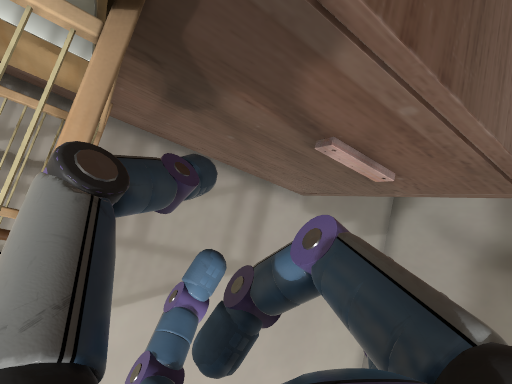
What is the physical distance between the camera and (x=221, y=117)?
34.2cm

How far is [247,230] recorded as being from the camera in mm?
596

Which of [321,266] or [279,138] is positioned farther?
[279,138]

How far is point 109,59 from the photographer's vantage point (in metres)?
0.16

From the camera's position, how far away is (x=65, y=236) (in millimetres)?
63

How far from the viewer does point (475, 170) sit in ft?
0.98

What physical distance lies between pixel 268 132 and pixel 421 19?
196 mm

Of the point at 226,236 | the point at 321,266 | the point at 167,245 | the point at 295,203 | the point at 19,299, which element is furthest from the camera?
the point at 295,203

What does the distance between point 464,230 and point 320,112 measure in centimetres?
63.5

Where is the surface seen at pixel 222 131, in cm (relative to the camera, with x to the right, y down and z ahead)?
(-4.6, -8.3, 38.9)

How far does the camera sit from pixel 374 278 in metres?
0.07

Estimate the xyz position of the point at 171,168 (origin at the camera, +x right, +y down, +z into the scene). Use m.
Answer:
(-0.035, -0.010, 0.118)

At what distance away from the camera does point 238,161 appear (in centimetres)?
52.4

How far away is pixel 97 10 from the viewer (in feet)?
0.53

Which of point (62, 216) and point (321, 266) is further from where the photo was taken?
point (321, 266)

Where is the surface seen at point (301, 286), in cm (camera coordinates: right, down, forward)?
(1.6, 3.3, 10.0)

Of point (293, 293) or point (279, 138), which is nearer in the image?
point (293, 293)

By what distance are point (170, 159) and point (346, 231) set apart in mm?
78

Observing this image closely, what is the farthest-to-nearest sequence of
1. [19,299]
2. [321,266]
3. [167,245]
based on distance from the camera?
[167,245]
[321,266]
[19,299]

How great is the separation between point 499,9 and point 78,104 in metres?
0.33

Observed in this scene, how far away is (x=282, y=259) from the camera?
0.11 m

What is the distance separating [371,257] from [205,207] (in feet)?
1.60
